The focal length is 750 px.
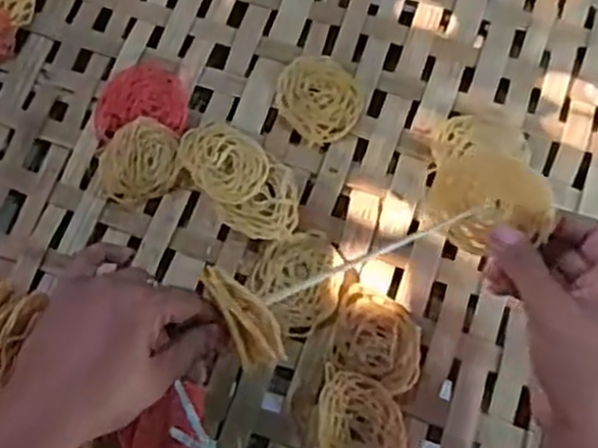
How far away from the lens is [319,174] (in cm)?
55.7

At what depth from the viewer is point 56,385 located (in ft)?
1.253

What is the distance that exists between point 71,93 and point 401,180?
25.4 centimetres

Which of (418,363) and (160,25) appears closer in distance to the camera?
(418,363)

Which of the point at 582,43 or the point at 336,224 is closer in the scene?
the point at 336,224

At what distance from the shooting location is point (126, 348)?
0.398m

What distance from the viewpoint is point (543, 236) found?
18.38 inches

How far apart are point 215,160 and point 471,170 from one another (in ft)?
0.558

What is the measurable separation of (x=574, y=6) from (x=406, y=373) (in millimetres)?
322

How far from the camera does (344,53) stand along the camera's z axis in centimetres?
58.8

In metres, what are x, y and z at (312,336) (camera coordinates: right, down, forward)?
(0.007, 0.073, 0.519)

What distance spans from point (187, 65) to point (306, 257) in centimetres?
17.4

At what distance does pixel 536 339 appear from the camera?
0.441 metres

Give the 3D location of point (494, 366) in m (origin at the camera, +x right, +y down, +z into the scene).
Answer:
(0.121, 0.089, 0.530)

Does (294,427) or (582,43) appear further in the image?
(582,43)

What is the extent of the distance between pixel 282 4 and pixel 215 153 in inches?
5.73

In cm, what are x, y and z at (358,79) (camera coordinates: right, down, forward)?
(4.4, -10.9, 58.0)

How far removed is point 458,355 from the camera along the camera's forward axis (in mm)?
530

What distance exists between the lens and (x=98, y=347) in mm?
391

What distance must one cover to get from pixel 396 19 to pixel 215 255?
0.238 meters

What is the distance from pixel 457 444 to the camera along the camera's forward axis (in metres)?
0.513
